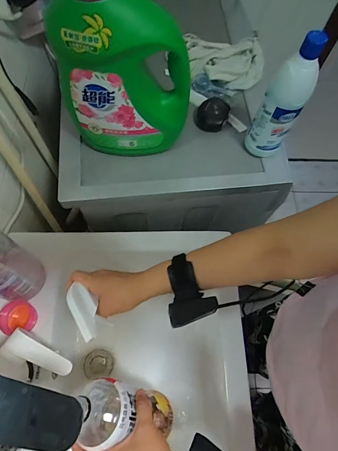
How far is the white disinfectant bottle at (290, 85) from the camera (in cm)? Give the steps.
Opposite edges: (320, 30), (257, 157)
Physical size ≈ 23.5 cm
Size in the image = √((320 - 257)² + (157 - 30)²) = 142 px
Focal length ≈ 290 px
Distance from the camera = focal length · physical size / size in the image = 290 · 23.5 / 142 = 48.0 cm
